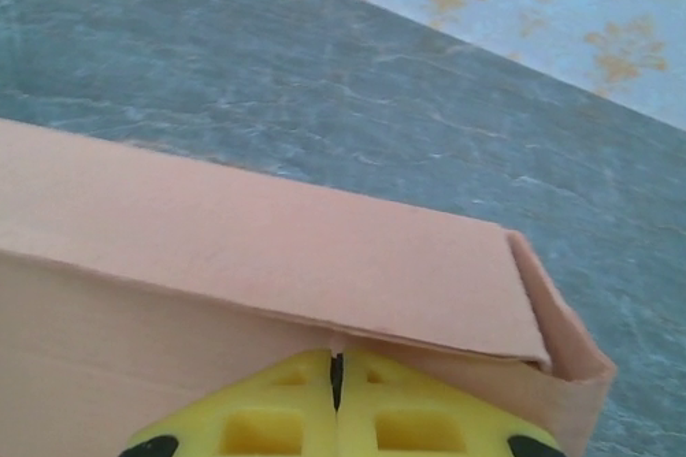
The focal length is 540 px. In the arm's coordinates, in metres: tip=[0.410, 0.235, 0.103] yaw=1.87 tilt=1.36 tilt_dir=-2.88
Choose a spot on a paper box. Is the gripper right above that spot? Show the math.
Paper box: pixel (138, 309)
Where the gripper would land: (343, 376)
Gap right in the picture ≈ -0.040 m
Gap up in the picture ≈ 0.014 m
Picture right, in the arm's axes = (cos(yaw), sin(yaw)) = (cos(1.87), sin(1.87)) = (-0.295, 0.956)
Picture up, in the arm's axes = (-sin(yaw), cos(yaw)) = (-0.956, -0.295)
Move = gap right · picture right + gap up · picture up = -0.040 · (-0.295, 0.956) + 0.014 · (-0.956, -0.295) = (-0.002, -0.042) m
New position = tip + move = (0.410, 0.235) + (-0.002, -0.042) = (0.408, 0.193) m
Length of the move = √((-0.002)² + (-0.042)²) = 0.042 m
Lined up (within 0.02 m)? 0.042 ≥ 0.02, so no
